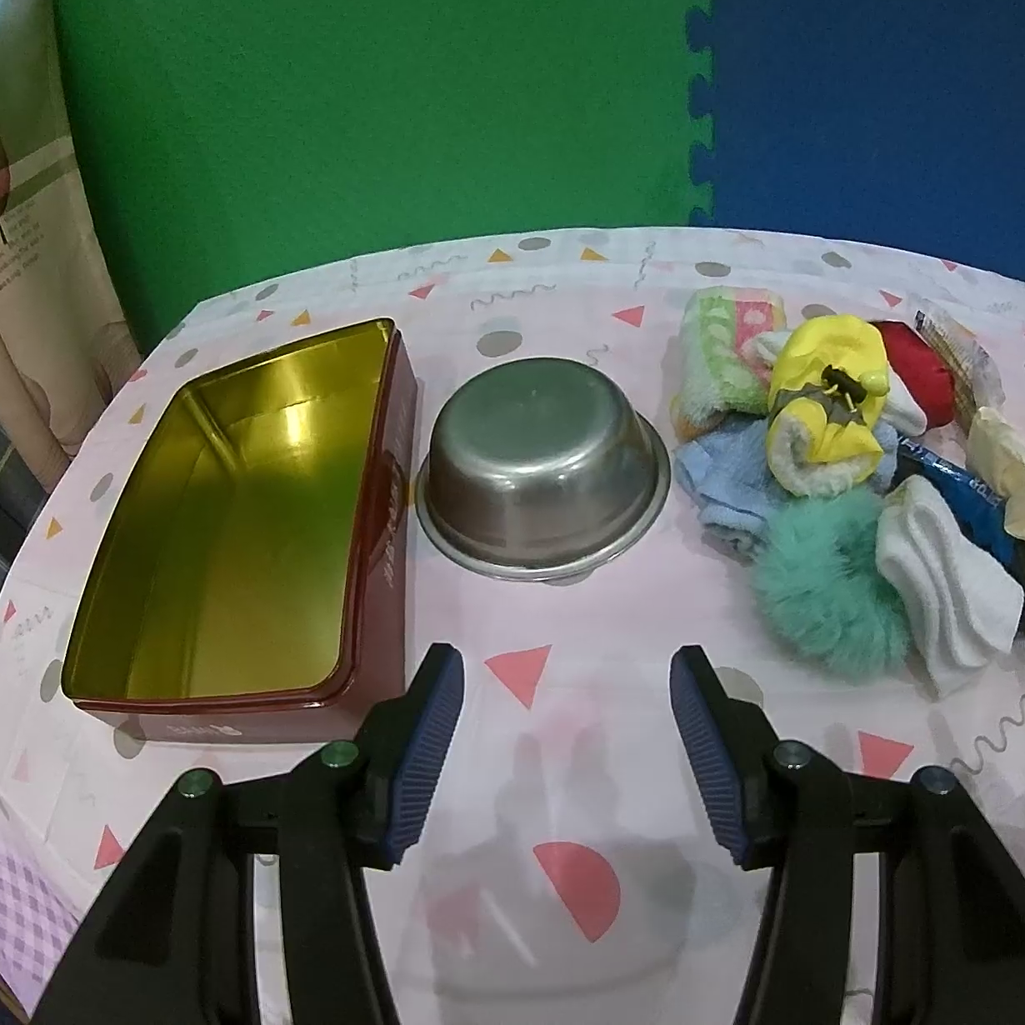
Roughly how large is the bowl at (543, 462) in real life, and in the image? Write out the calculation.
Real size ≈ 11.4 cm
Edge pixels: (431, 436), (661, 509)
Size in pixels = √((661 - 431)² + (509 - 436)²) = 241 px
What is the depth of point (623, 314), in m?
0.35
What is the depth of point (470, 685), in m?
0.19
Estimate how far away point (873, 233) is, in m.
0.42
